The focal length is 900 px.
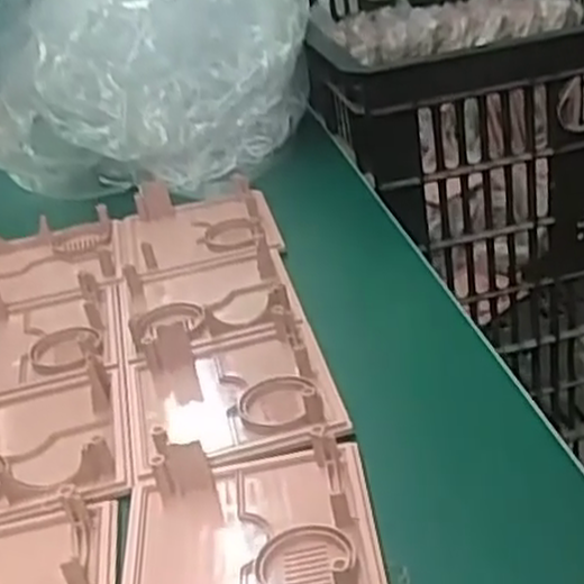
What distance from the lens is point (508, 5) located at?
1.287 m

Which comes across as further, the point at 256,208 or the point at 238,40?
the point at 238,40

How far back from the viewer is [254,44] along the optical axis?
774 mm

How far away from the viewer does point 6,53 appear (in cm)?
78.7

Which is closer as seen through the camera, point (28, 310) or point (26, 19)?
point (28, 310)

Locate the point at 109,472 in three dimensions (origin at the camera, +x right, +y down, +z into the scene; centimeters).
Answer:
(-8.8, 8.8, 44.2)

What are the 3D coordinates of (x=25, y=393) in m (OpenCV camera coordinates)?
(-0.149, 0.058, 0.524)

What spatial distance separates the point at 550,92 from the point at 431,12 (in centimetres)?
56.1

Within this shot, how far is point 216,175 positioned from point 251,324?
26.3 cm

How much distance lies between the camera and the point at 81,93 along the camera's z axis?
0.736 m

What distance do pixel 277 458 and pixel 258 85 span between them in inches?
15.86

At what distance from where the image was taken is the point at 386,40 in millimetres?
1245

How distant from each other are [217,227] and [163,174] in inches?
4.93

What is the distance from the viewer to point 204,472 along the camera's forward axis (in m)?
0.420

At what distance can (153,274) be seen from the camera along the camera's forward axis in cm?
62.7

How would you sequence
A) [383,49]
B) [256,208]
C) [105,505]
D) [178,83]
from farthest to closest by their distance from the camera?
[383,49] → [178,83] → [256,208] → [105,505]

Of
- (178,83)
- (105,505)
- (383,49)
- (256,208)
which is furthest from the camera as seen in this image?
(383,49)

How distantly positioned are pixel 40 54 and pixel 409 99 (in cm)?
28.8

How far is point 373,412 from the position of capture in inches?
27.12

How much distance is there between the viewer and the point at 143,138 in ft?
2.354

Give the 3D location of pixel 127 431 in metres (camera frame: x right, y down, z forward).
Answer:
(-0.083, 0.071, 0.465)

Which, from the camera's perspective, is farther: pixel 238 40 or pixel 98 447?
pixel 238 40

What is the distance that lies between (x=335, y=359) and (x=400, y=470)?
0.101 metres
